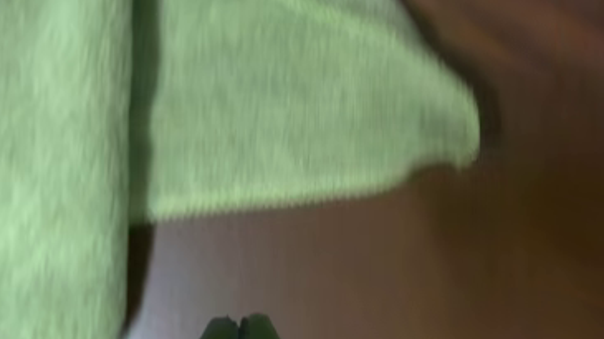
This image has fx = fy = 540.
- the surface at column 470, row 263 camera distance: 0.19 m
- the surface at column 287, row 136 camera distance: 0.19 m
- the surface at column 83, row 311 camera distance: 0.19 m
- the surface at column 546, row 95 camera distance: 0.19 m
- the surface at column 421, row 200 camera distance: 0.19 m
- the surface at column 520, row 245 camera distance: 0.19 m
